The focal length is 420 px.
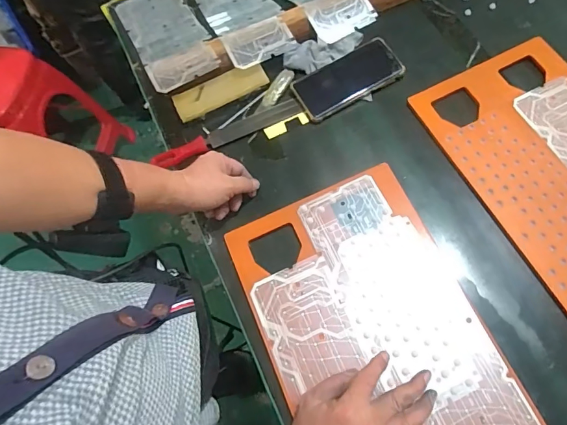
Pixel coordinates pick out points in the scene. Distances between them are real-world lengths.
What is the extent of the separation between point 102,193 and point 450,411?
41.4cm

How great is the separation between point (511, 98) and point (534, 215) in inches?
7.15

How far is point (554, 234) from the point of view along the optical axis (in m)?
0.469

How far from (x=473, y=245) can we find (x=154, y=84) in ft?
1.622

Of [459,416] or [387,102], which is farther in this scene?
[387,102]

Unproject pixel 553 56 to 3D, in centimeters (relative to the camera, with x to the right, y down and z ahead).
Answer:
(39.3, -22.8, 55.7)

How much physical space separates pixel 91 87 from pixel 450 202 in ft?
5.014

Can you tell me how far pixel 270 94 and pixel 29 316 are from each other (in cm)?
42.8

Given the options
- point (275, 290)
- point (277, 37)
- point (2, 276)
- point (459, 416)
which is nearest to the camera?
point (2, 276)

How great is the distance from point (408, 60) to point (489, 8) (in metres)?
0.179

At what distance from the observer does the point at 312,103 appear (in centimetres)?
60.5

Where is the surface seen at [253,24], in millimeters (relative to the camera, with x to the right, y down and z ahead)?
(-44, -297, 658)

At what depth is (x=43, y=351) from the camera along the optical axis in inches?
11.27

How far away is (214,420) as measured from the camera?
19.97 inches

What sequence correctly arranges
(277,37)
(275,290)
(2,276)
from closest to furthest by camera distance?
(2,276), (275,290), (277,37)

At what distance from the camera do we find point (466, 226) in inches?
19.76

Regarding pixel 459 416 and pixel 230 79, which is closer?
pixel 459 416

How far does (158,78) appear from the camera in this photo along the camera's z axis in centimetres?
62.0

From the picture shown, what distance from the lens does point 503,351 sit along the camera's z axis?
17.31 inches

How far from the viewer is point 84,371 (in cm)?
29.6

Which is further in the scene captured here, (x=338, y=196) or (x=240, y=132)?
(x=240, y=132)

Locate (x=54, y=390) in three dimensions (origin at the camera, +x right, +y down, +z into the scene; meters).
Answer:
(-0.141, 0.111, 0.283)

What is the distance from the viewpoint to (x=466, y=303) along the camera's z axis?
467 millimetres
